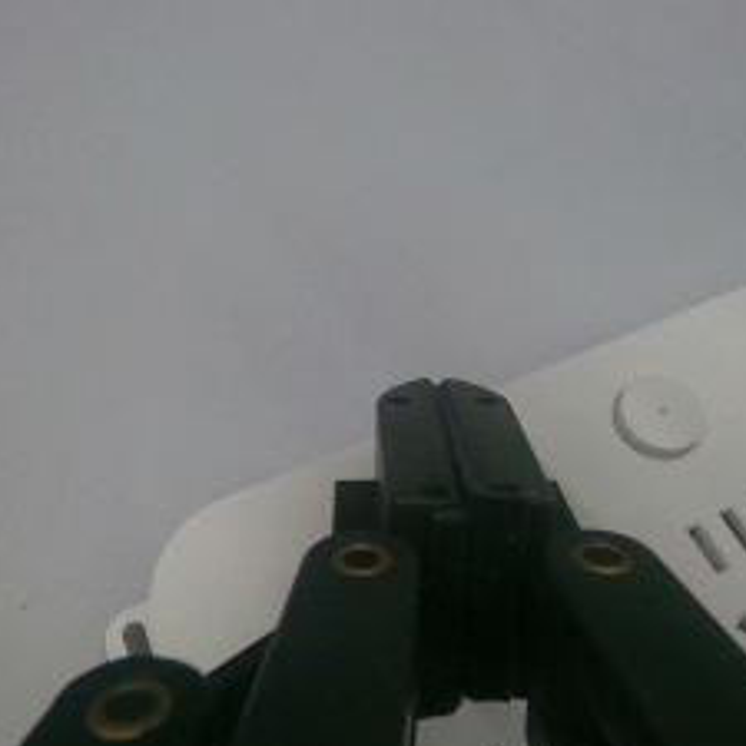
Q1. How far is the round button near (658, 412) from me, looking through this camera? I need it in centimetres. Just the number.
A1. 11.5

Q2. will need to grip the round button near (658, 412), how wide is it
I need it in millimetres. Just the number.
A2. 13

